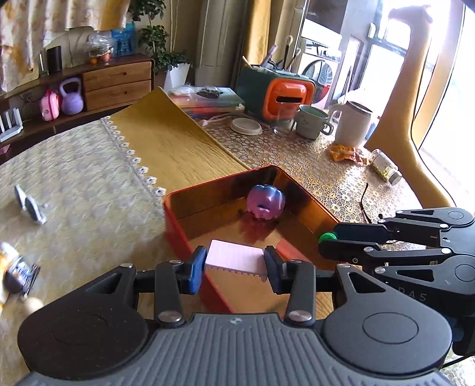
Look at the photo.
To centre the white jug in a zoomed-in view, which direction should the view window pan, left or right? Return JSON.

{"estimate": "right"}

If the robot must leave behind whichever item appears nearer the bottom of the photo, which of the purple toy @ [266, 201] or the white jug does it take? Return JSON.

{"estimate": "the white jug"}

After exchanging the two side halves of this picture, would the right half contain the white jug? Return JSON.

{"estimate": "no"}

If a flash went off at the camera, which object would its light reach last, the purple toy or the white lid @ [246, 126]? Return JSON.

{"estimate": "the white lid"}

